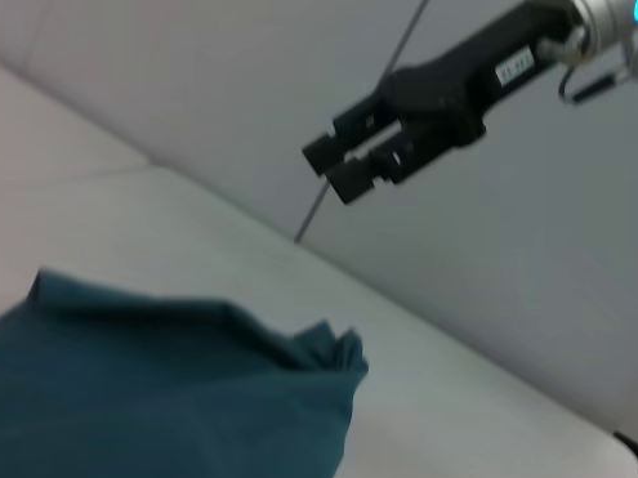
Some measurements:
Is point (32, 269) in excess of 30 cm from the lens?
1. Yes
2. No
1.
